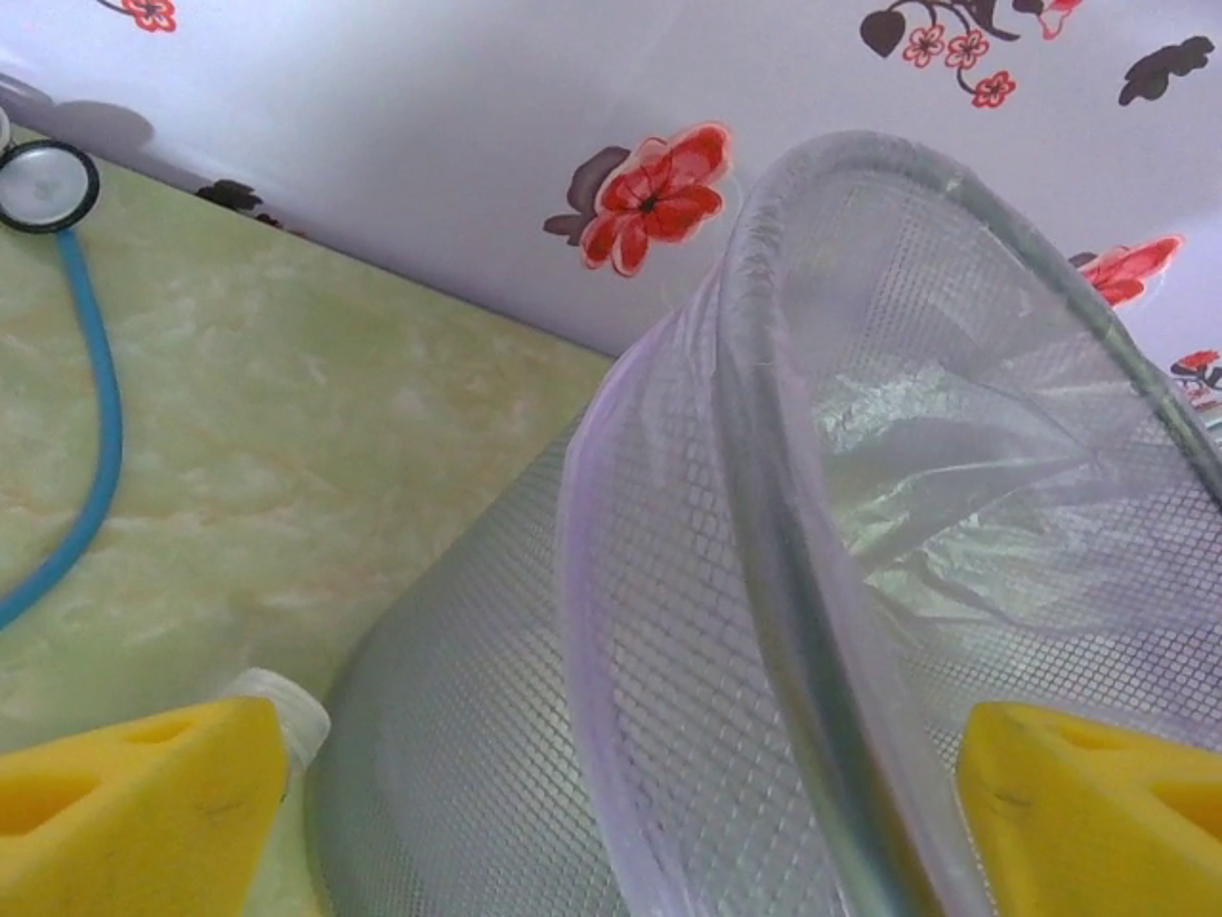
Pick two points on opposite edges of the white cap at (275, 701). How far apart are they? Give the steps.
True size ≈ 3.8 cm
Edges: (248, 670), (316, 750)
Size in the image = √((316 − 248)² + (750 − 670)²) = 105 px
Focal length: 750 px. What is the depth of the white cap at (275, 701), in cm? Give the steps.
Distance from the camera = focal length × true size / size in the image = 750 × 3.8 / 105 = 27.1 cm
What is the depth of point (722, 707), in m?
0.10
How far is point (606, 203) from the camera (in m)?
0.44
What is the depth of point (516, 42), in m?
0.35
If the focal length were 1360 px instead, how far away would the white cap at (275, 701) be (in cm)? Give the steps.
Distance from the camera = focal length × true size / size in the image = 1360 × 3.8 / 105 = 49.2 cm
